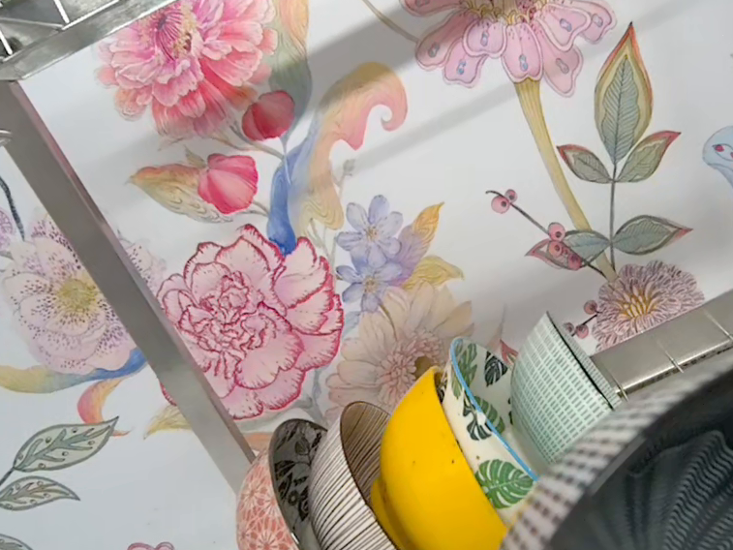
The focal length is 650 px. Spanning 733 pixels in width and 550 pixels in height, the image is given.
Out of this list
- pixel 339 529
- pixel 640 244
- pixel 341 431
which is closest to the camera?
pixel 339 529

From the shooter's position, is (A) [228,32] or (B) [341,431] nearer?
(B) [341,431]

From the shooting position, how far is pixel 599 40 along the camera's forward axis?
0.439 meters

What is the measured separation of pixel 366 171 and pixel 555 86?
14.3 cm

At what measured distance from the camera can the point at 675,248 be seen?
1.536 ft

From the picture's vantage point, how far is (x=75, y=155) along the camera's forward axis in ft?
1.584

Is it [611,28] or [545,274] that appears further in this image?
[545,274]

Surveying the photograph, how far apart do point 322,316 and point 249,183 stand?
102 millimetres

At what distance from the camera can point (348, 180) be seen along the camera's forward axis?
1.549 feet

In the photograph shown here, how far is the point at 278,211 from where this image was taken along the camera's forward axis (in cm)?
48.1

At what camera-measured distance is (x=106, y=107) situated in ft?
1.548

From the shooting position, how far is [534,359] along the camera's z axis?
0.287 m

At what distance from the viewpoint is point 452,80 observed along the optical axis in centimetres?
45.1

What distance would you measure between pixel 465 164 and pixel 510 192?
0.126 feet

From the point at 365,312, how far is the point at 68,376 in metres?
0.229

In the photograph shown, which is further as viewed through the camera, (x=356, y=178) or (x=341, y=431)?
(x=356, y=178)

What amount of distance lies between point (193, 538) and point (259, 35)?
0.373 m

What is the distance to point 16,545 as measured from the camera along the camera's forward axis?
22.47 inches

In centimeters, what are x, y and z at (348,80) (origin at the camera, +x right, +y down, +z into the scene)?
(-0.8, -12.0, 45.4)

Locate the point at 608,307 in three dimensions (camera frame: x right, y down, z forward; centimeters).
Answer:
(18.9, 2.3, 48.0)

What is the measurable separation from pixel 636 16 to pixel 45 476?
550 millimetres

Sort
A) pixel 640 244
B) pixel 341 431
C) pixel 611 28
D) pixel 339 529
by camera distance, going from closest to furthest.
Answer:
1. pixel 339 529
2. pixel 341 431
3. pixel 611 28
4. pixel 640 244

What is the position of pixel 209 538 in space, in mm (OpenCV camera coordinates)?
(-125, 206, 554)
